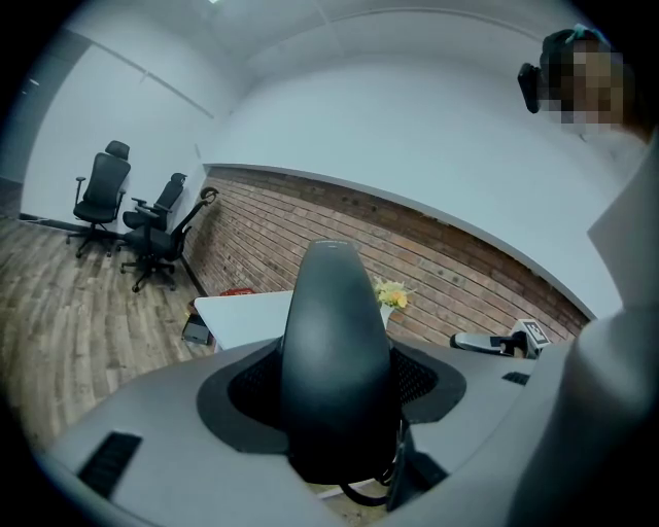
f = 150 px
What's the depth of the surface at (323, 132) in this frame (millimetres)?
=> From the lens, the surface at (323, 132) is about 809mm away.
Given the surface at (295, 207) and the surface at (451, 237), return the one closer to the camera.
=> Out of the surface at (295, 207) and the surface at (451, 237), closest to the camera is the surface at (451, 237).
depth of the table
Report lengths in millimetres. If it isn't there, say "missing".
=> Looking through the camera, the table is about 483mm away.
